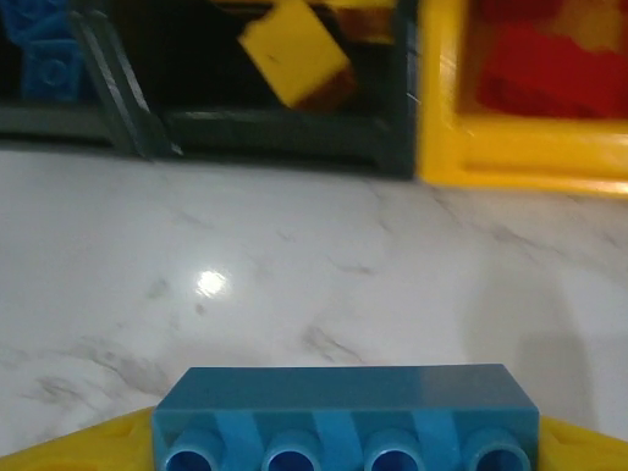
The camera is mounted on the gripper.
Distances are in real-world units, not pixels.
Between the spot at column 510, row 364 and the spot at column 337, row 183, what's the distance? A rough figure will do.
111 mm
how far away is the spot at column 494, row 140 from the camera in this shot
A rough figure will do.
167 mm
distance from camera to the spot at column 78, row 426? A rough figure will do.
253 mm
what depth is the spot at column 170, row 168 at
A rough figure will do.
254 mm
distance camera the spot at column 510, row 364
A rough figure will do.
198 mm
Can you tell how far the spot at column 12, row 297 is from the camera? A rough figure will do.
274 mm
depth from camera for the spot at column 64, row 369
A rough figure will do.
260 mm
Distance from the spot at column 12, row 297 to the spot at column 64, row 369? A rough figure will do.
52 mm
